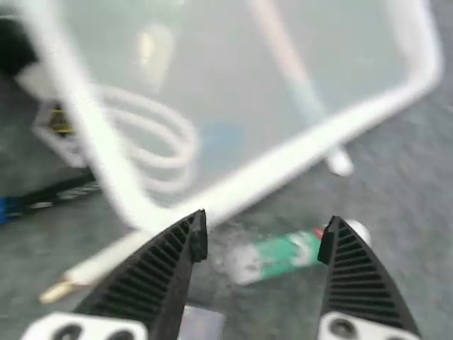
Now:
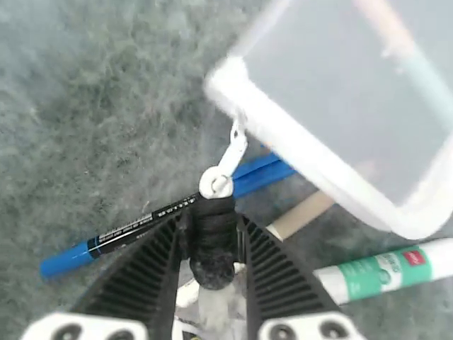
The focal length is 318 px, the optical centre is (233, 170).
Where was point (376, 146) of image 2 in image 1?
[283, 133]
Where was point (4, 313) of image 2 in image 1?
out of view
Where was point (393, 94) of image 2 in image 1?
[297, 91]
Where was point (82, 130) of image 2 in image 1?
out of view
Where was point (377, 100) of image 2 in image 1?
[283, 94]
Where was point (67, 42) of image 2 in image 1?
out of view
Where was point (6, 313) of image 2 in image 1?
out of view
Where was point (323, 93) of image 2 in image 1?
[237, 80]
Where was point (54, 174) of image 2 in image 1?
out of view
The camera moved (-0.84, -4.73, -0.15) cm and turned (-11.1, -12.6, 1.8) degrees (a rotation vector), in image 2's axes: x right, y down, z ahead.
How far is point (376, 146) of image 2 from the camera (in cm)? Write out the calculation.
In image 1: (283, 133)
Lens distortion: small
Without the rotation = (283, 133) rotated by (11.1, 12.6, -1.8) degrees = (360, 61)
Shift in y = 61 − 146 = -85 px
Pixels from centre = 61 − 170 = -109 px
Depth = (focal length × move down − pixels from centre × move ahead) ÷ shift = (318 × (-4.73) − (-109) × (-0.15)) ÷ (-85) = (-1504.14 − 16.35) ÷ (-85) = -1520.49 ÷ (-85) = 17.9 cm
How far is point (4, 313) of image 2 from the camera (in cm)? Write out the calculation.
In image 1: out of view, so can't triangulate
Estimated depth ≈ 16.4 cm
